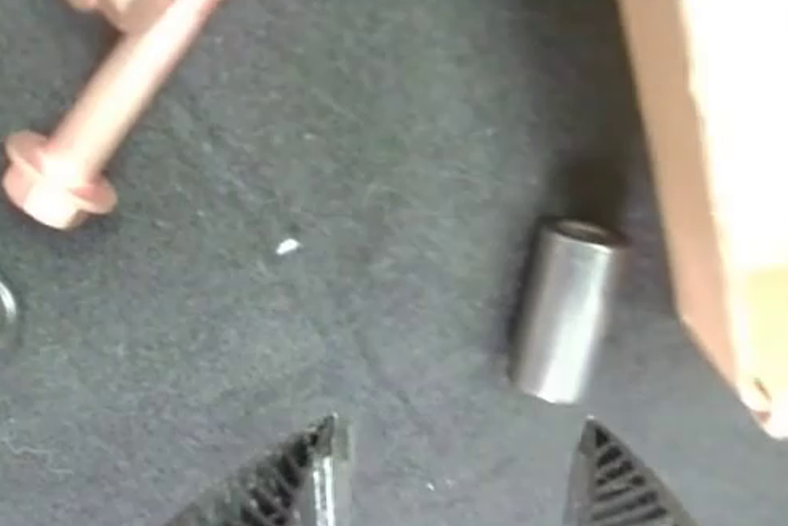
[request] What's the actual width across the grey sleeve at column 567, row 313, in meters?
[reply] 0.020 meters
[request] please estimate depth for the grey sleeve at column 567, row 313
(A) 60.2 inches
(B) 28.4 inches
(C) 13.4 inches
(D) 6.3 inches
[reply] D
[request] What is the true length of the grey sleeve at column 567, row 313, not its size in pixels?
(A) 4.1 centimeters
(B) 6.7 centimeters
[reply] A
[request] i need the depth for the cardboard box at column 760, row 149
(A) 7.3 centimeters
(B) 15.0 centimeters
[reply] B
